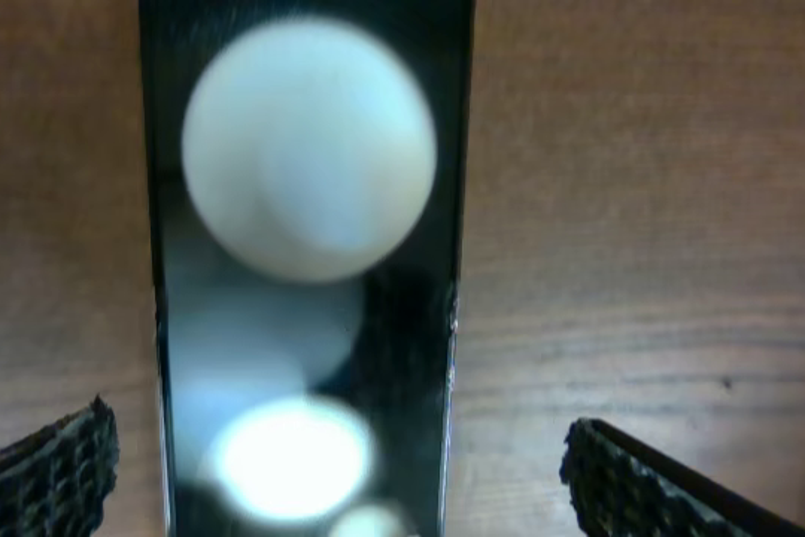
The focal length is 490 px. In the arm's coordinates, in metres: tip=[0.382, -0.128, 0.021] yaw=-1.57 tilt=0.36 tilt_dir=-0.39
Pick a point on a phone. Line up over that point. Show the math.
Phone: at (361, 328)
Spot straight below the gripper: (332, 386)
Offset right in the image ≈ 0.007 m
Offset up in the image ≈ 0.015 m
Image right, in the arm's axes = (cos(yaw), sin(yaw)) = (cos(-1.57), sin(-1.57)) = (0.001, -1.000)
Image up, in the arm's axes = (-sin(yaw), cos(yaw)) = (1.000, 0.001)
Move = offset right × image right + offset up × image up = 0.007 × (0.001, -1.000) + 0.015 × (1.000, 0.001) = (0.015, -0.007) m
Goal = tip + move = (0.382, -0.128) + (0.015, -0.007) = (0.397, -0.135) m
Length of the move = √(0.015² + (-0.007)²) = 0.017 m
Lined up to begin with (within 0.02 m)? 0.017 < 0.02, so yes
